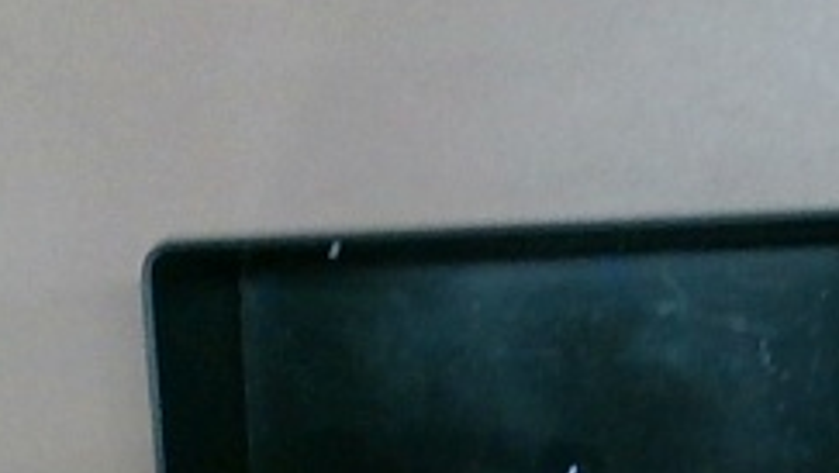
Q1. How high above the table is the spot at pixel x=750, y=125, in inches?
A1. Its height is 0.0 inches.

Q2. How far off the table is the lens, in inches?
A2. It's 24.6 inches up.

